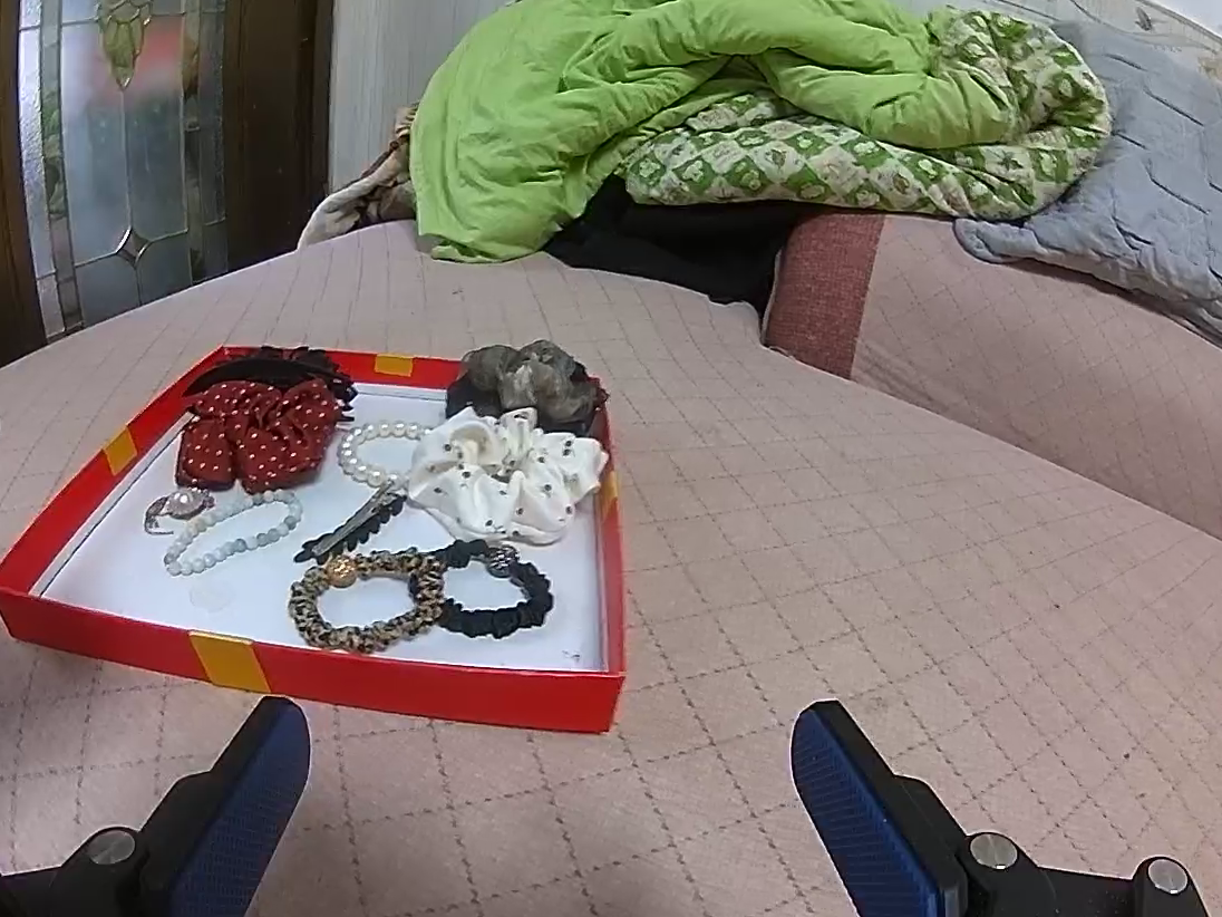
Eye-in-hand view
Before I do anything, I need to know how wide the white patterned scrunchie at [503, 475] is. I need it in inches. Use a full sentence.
A gripper closing on the white patterned scrunchie at [503, 475] needs an opening of about 3.6 in.
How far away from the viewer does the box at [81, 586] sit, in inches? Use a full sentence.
Looking through the camera, the box at [81, 586] is about 10.3 in away.
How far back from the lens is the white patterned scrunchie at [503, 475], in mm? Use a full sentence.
The white patterned scrunchie at [503, 475] is at a depth of 339 mm.
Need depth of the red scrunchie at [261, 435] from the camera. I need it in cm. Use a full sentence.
The range from the camera to the red scrunchie at [261, 435] is 33.1 cm.
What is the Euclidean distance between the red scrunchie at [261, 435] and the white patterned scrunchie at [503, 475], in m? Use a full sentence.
From the red scrunchie at [261, 435] to the white patterned scrunchie at [503, 475] it is 0.128 m.
